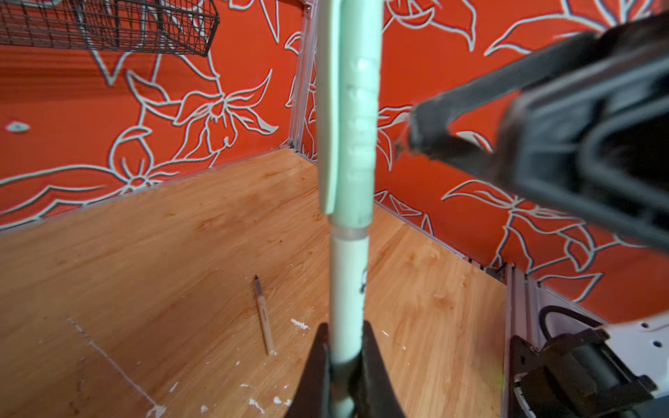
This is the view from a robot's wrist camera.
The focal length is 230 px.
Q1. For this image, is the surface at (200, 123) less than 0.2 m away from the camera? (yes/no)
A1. No.

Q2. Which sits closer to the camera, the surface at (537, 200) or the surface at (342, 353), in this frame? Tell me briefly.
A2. It's the surface at (537, 200).

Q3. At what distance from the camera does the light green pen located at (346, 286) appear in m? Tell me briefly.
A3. I'd estimate 0.068 m.

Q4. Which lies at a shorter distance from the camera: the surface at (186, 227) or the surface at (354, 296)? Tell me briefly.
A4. The surface at (354, 296), by the look of it.

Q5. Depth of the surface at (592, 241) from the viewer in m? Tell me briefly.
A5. The surface at (592, 241) sits about 0.495 m away.

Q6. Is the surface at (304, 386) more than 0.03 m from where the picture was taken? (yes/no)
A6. Yes.

